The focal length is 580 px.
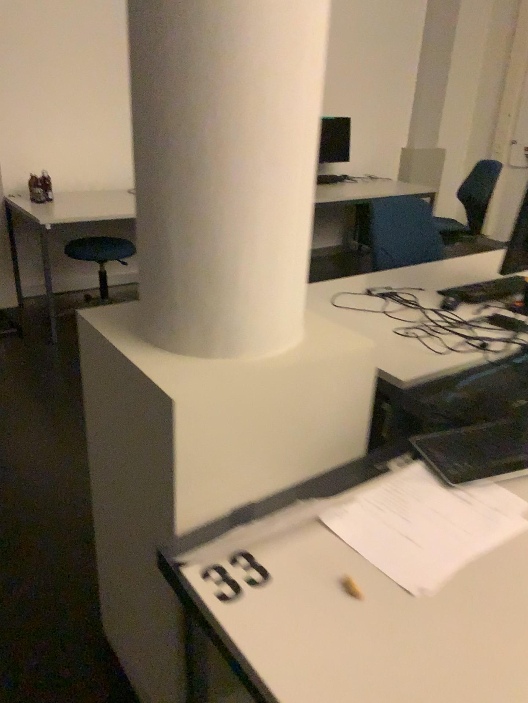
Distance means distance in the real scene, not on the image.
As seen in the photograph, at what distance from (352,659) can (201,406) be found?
1.43ft

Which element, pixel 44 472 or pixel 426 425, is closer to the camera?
pixel 426 425

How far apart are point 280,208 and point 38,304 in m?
3.34

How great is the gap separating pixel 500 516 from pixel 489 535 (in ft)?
0.22

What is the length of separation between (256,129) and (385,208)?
72.2 inches

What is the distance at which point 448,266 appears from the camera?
2.57m

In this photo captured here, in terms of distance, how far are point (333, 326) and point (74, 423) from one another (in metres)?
1.79

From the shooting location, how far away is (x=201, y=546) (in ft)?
3.28

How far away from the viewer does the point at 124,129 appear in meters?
4.07

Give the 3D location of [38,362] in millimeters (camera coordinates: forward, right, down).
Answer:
(3227, -1243, 104)

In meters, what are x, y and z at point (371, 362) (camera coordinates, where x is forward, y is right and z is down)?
(1.41, 0.26, 0.05)

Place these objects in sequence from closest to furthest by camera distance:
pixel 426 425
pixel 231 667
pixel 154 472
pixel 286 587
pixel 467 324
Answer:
pixel 286 587
pixel 154 472
pixel 231 667
pixel 426 425
pixel 467 324

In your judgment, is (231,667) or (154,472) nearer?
(154,472)

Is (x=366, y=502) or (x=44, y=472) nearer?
(x=366, y=502)

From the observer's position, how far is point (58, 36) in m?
3.68

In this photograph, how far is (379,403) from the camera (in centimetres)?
169

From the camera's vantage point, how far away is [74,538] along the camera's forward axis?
6.47 ft

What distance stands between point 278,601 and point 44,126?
3736 millimetres

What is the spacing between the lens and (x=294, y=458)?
115cm

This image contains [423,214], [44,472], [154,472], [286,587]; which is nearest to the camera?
[286,587]

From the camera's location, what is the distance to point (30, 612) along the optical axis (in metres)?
1.70

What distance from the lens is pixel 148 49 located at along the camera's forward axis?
917mm

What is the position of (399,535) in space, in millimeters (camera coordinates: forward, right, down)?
(1002, 234, 330)
